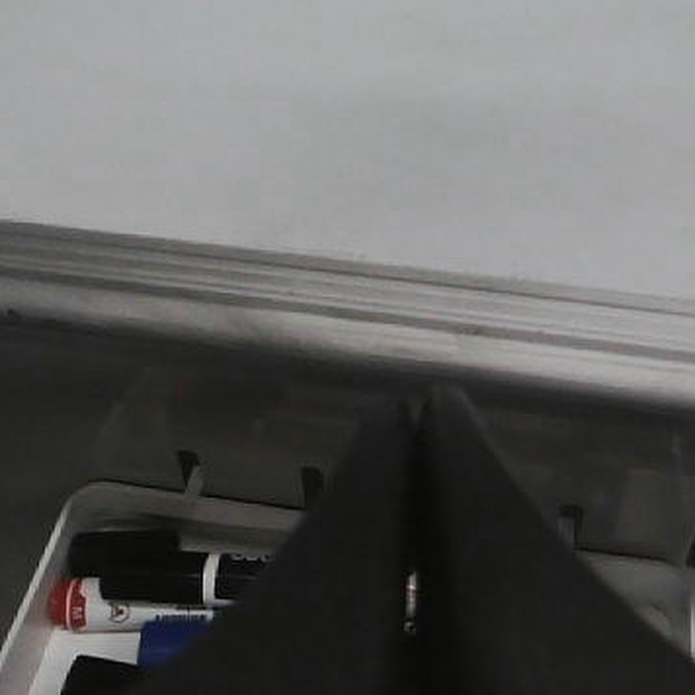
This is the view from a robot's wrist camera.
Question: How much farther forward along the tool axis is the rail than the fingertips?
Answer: 8.4 centimetres

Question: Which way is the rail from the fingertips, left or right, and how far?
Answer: 0.1 centimetres left

